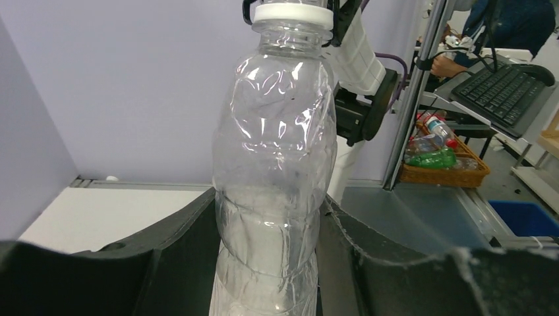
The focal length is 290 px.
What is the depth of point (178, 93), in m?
0.797
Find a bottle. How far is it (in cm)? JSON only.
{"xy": [274, 137], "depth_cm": 9.8}
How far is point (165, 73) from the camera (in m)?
0.764
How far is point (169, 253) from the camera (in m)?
0.073
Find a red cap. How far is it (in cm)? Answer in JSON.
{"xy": [451, 141], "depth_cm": 99.6}
